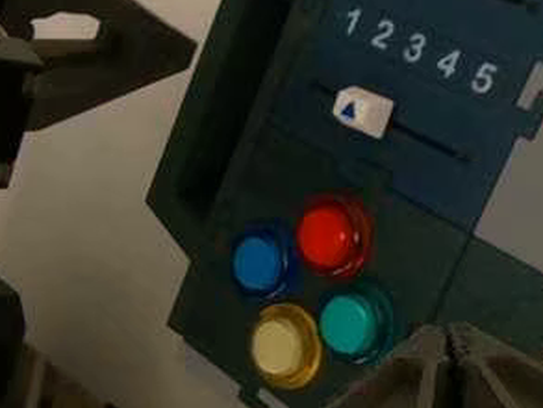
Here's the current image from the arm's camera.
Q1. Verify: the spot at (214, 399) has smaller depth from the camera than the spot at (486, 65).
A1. No

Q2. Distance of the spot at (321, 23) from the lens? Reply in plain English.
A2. Maybe 0.318m.

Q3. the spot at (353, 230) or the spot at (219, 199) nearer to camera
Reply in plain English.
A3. The spot at (353, 230), by the look of it.

